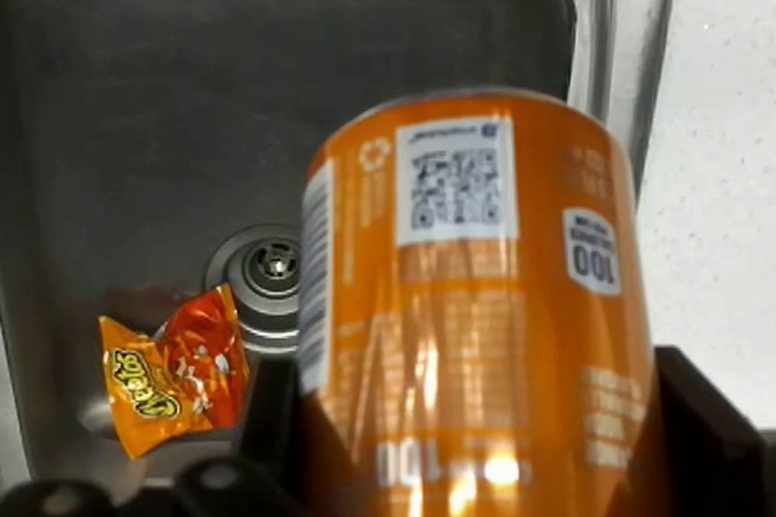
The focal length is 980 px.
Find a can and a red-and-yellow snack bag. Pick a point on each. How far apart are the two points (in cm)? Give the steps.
Can: pixel (475, 364), depth ~ 13.4 cm
Red-and-yellow snack bag: pixel (173, 370), depth ~ 77.9 cm
Difference across the image ~ 12.3 cm
Depth difference = 77.9 - 13.4 = 64.5 cm
Straight-line distance = sqrt(difference across the image**2 + depth difference**2) = sqrt(12.3**2 + 64.5**2) = 65.7 cm
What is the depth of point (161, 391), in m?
0.780
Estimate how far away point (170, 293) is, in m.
0.790
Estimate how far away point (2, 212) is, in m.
0.641
